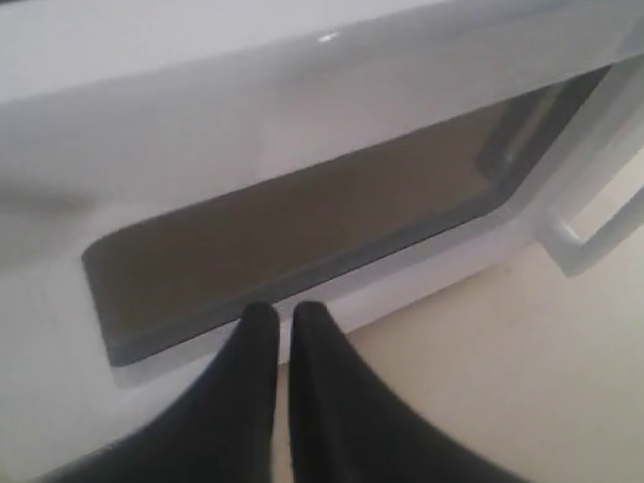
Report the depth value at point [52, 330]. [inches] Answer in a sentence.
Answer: Along the camera's viewing axis, point [52, 330] is 7 in out.
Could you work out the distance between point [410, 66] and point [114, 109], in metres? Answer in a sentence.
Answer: The 3D distance between point [410, 66] and point [114, 109] comes to 0.08 m.
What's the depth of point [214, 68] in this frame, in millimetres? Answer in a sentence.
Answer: In camera coordinates, point [214, 68] has a depth of 130 mm.
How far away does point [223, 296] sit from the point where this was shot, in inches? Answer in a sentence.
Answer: Point [223, 296] appears at a camera distance of 10 in.
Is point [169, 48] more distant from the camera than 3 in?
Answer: Yes.
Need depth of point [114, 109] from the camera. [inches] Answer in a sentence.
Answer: Looking through the camera, point [114, 109] is about 5 in away.
